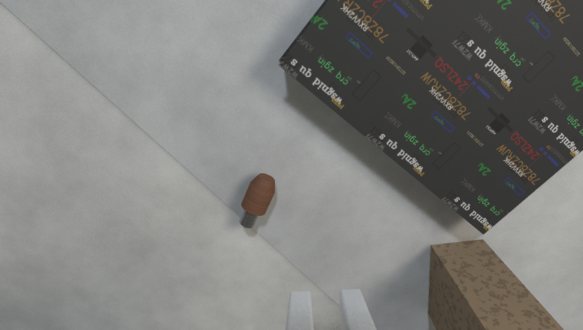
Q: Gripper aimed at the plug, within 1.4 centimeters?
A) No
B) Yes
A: A) No
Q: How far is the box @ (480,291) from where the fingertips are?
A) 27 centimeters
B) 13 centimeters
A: B) 13 centimeters
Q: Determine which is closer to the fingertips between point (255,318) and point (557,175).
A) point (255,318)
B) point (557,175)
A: A) point (255,318)
